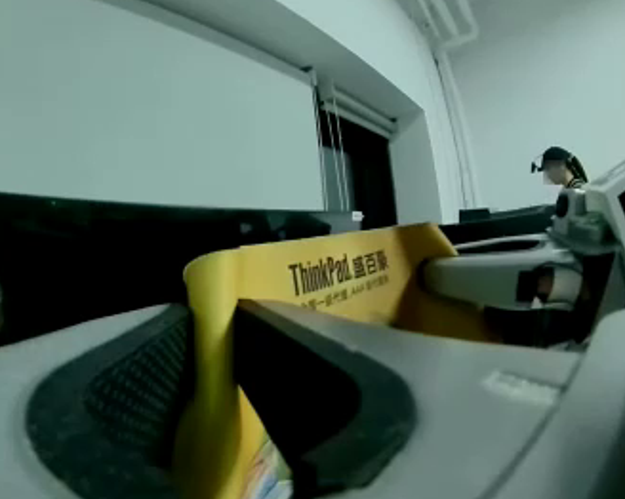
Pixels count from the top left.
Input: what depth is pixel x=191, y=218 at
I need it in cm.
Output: The camera is 19.6 cm from pixel x=191, y=218.
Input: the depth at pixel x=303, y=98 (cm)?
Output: Close to 89.0 cm.
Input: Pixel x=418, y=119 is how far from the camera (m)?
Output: Roughly 1.544 m from the viewpoint.
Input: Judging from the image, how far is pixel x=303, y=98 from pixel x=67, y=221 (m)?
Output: About 0.915 m.
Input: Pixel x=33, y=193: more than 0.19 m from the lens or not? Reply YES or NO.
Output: YES
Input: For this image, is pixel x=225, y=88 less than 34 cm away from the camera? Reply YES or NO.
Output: NO
